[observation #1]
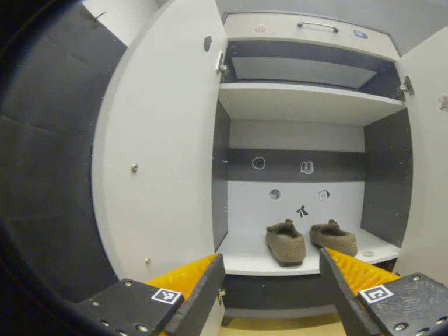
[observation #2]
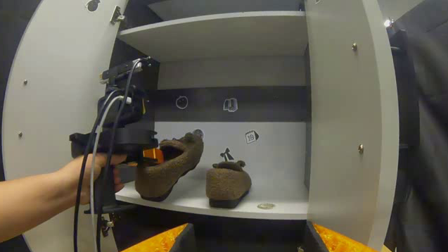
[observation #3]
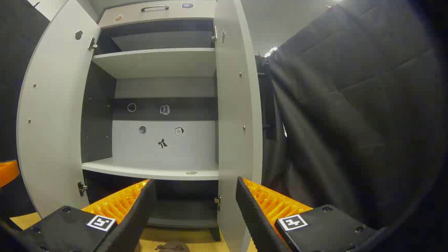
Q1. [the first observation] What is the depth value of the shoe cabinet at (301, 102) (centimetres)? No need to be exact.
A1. 42 centimetres.

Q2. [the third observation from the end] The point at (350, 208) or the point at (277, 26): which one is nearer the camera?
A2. The point at (277, 26).

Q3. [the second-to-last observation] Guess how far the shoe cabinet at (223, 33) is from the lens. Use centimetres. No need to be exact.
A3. 52 centimetres.

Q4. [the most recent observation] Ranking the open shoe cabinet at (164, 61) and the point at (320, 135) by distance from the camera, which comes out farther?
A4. The point at (320, 135).

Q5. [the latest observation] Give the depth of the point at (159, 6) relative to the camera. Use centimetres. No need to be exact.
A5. 44 centimetres.

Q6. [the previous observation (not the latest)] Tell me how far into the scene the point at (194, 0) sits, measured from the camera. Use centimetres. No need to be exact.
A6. 57 centimetres.

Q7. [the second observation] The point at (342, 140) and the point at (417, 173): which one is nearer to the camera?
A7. The point at (342, 140).

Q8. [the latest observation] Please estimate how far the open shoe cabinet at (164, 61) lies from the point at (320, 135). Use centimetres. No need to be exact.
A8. 94 centimetres.

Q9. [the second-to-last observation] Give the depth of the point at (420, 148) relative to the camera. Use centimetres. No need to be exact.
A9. 70 centimetres.

